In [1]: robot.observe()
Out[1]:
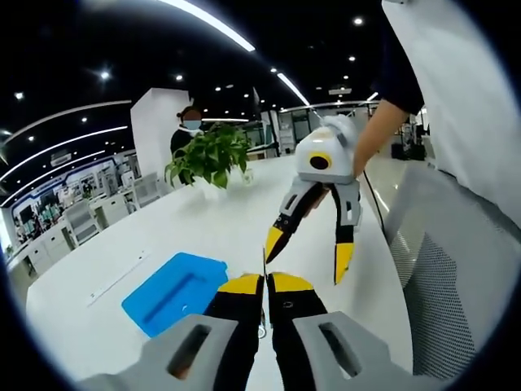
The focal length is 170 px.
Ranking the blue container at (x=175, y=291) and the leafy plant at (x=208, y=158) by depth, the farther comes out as the leafy plant.
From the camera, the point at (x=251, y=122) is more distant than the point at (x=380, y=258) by 516.2 centimetres.
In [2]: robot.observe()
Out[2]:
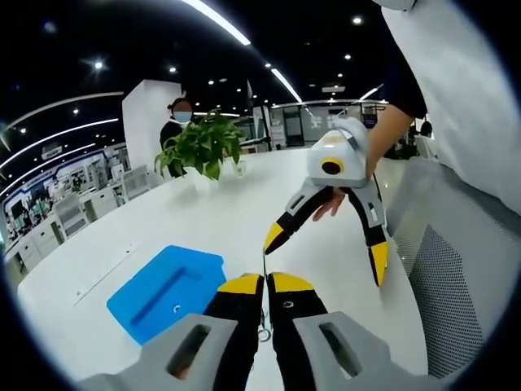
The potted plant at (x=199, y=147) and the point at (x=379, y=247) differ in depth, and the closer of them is the point at (x=379, y=247).
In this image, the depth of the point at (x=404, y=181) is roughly 27.8 centimetres.
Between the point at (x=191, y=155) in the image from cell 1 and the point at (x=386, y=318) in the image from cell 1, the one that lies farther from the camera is the point at (x=191, y=155) in the image from cell 1.
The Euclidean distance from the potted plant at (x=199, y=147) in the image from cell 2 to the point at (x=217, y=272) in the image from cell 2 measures 50.2 centimetres.
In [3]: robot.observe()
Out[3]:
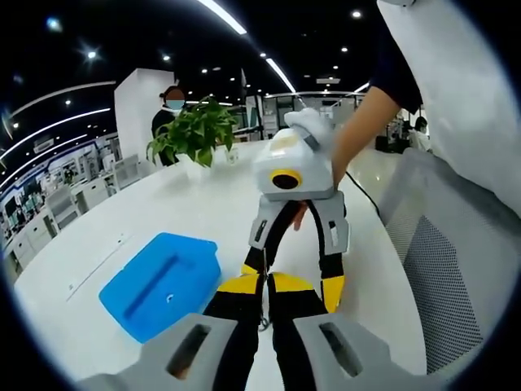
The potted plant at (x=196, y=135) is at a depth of 56.2 centimetres.
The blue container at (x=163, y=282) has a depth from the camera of 21.0 centimetres.
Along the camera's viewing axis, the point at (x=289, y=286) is 8.6 centimetres out.
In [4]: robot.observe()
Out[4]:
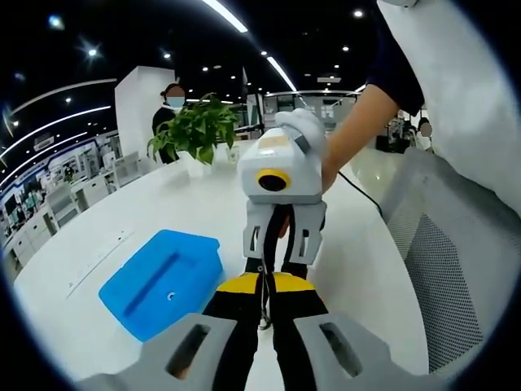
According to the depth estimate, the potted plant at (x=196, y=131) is 55.7 centimetres from the camera.
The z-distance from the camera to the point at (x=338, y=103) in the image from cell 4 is 478.2 centimetres.
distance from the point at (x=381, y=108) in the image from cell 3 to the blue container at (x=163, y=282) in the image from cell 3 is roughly 41.5 centimetres
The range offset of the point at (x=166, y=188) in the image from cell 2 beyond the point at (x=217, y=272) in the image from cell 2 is 71.7 centimetres.
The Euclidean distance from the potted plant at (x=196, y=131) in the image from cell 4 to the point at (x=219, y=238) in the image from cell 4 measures 43.2 centimetres.
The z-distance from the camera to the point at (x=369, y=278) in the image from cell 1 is 21.0 centimetres.
